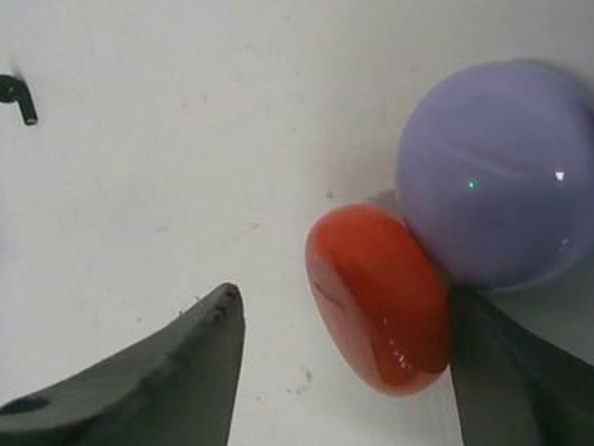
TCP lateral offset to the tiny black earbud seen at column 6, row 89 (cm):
17.6 to the left
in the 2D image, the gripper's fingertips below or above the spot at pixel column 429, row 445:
above
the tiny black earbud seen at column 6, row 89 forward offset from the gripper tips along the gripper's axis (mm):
161
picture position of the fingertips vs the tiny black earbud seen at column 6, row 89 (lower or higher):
lower
